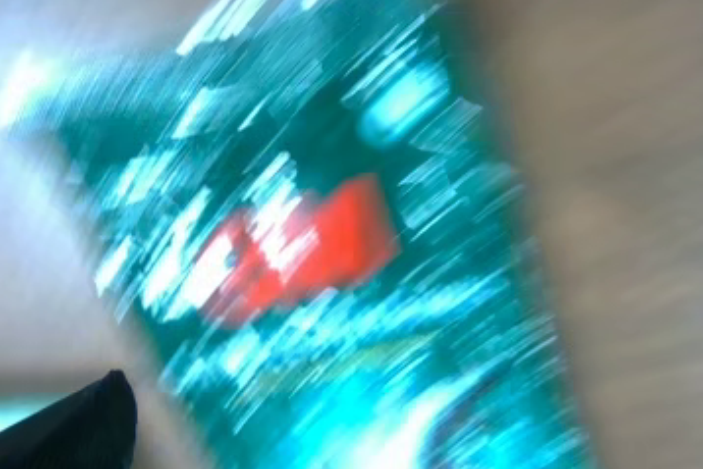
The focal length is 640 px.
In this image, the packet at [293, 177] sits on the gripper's left.
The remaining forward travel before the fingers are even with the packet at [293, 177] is 11.0 cm.
